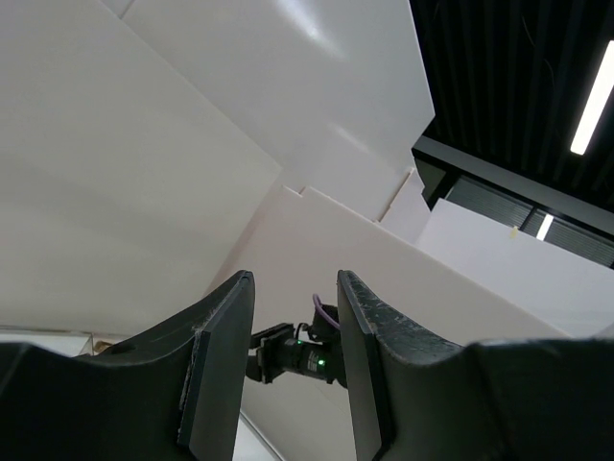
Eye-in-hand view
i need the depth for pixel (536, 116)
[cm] 299.6cm.
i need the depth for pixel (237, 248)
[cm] 105.9cm.
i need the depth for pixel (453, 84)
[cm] 316.5cm.
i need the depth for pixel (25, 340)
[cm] 66.7cm.
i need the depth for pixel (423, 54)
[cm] 302.4cm.
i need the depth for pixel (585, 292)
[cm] 179.9cm.
